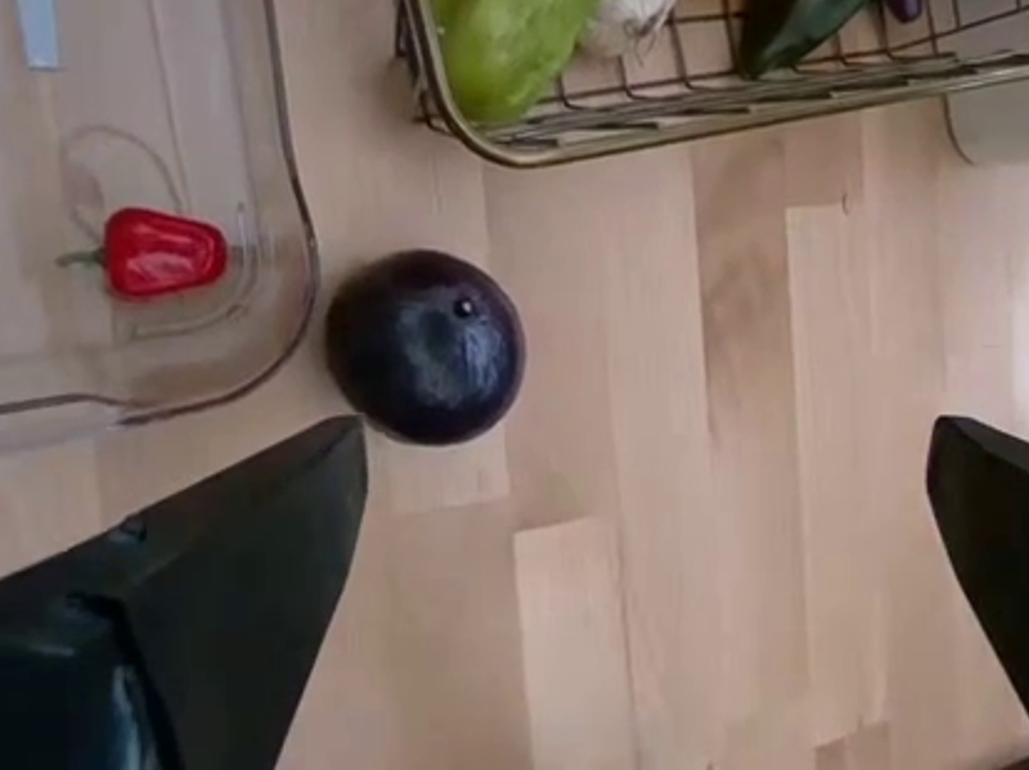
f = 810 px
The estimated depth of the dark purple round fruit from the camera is 26 cm.
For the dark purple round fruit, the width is 6 cm.
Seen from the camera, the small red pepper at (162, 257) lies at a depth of 25 cm.
